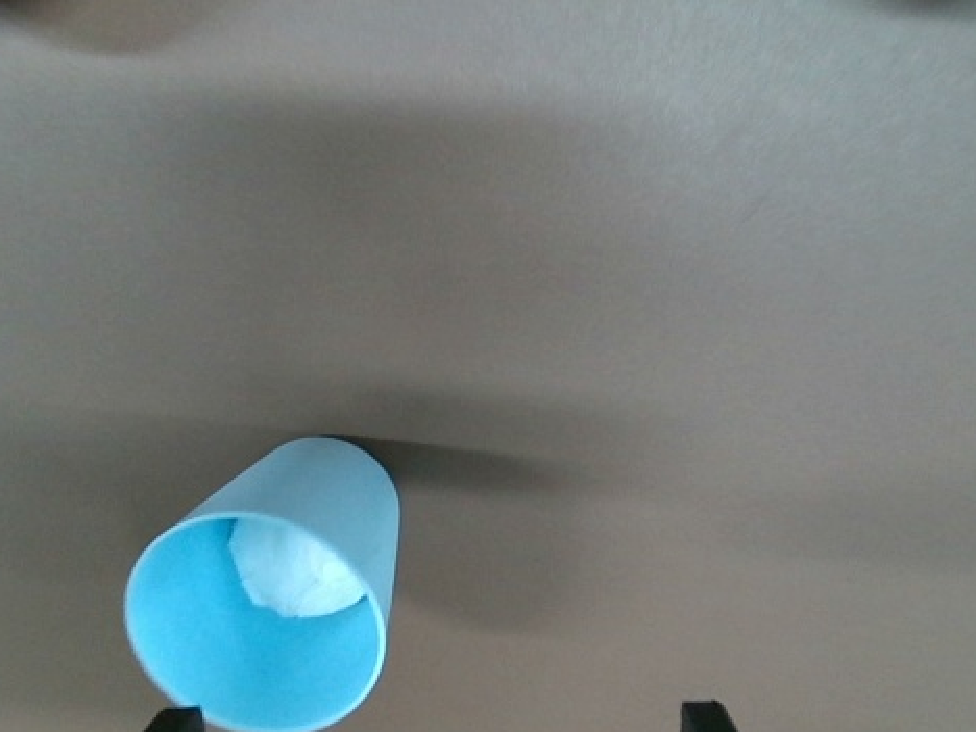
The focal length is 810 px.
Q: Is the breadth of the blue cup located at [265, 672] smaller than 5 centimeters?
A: no
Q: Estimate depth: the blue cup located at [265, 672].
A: 10.7 inches
